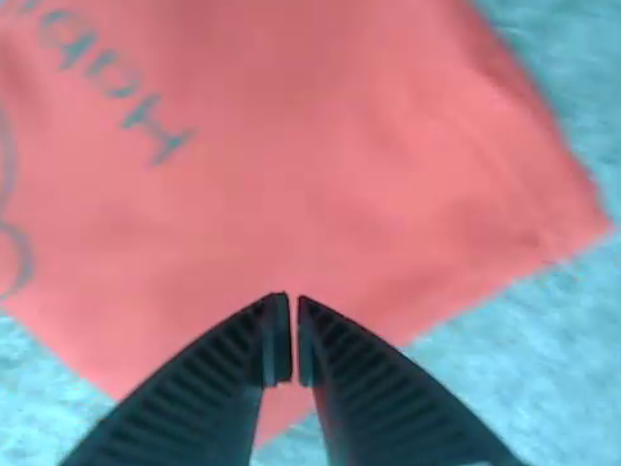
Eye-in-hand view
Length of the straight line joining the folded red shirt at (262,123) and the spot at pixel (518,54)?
About 0.083 m
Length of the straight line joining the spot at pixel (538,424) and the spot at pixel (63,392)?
About 0.180 m
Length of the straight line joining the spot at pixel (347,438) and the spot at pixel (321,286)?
About 0.114 m
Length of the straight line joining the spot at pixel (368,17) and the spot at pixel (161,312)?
About 0.123 m
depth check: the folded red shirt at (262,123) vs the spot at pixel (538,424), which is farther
The spot at pixel (538,424)
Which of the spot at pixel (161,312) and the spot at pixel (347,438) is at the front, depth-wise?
The spot at pixel (347,438)
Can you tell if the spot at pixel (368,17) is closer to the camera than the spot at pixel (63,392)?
Yes
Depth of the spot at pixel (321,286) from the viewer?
About 0.205 m
